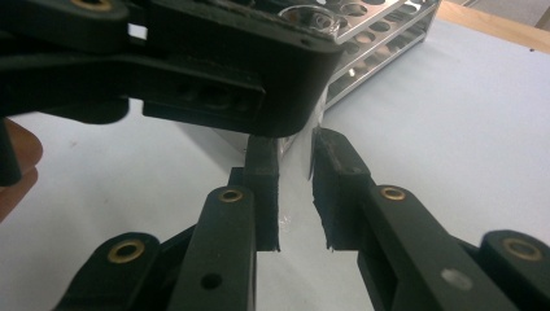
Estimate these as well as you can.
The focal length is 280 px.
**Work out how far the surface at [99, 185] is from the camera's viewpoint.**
201 mm from the camera.

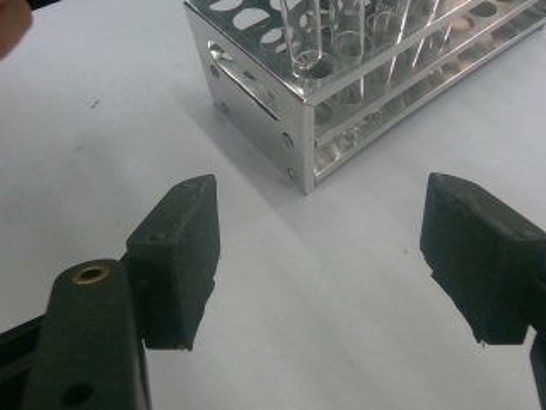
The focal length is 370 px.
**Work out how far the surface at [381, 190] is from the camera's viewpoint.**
213 mm from the camera.

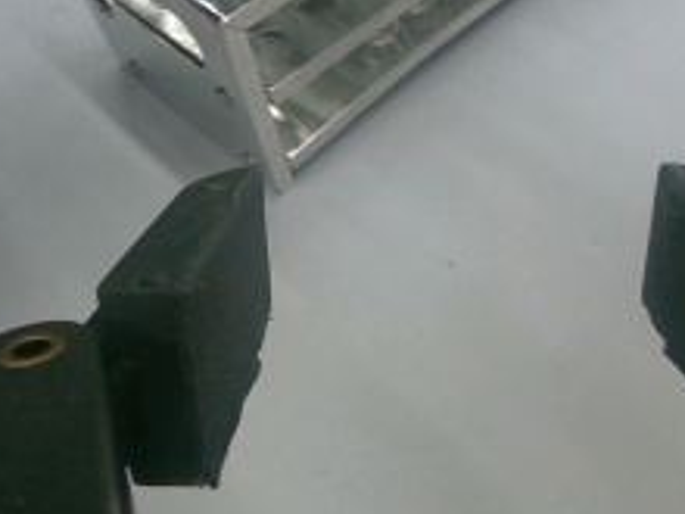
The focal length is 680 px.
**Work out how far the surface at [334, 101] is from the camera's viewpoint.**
228 mm from the camera.

